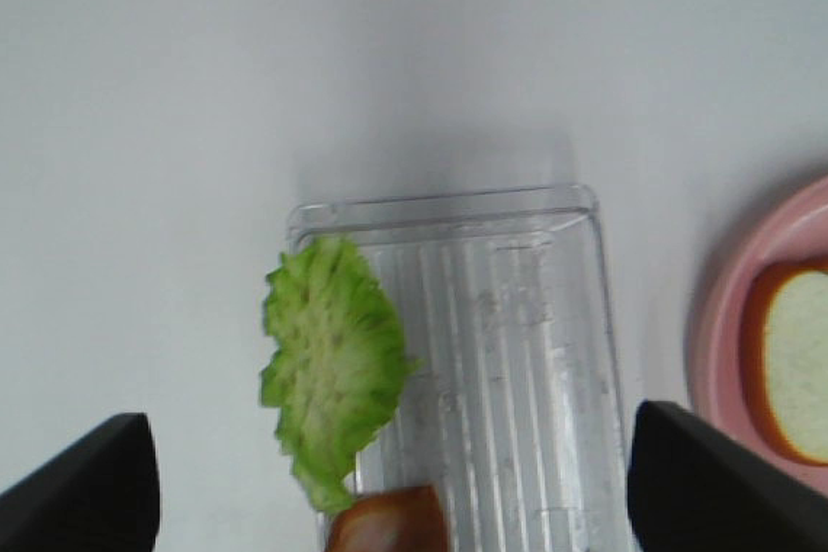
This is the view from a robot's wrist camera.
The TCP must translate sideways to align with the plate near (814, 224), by 209 mm right.
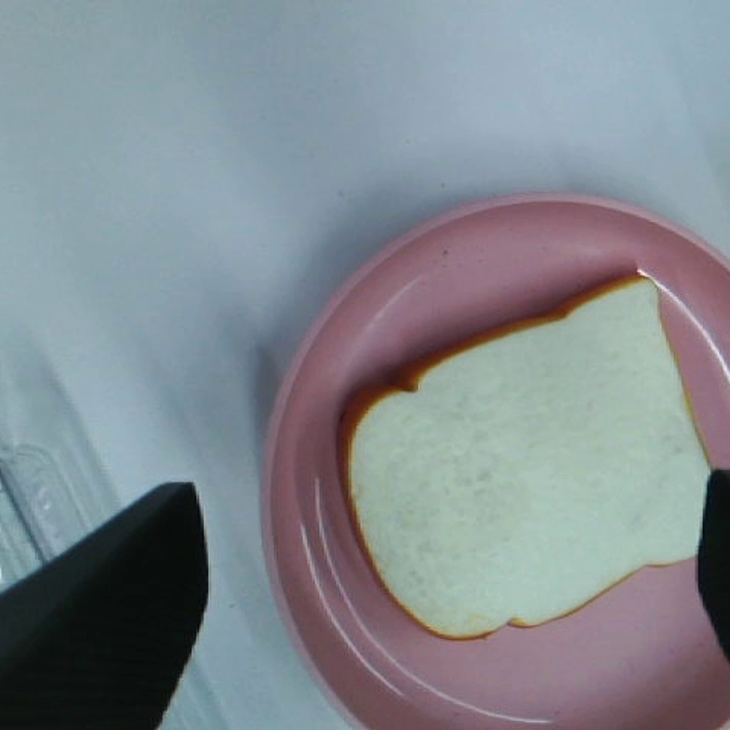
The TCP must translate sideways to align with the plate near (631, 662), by 73 mm right.
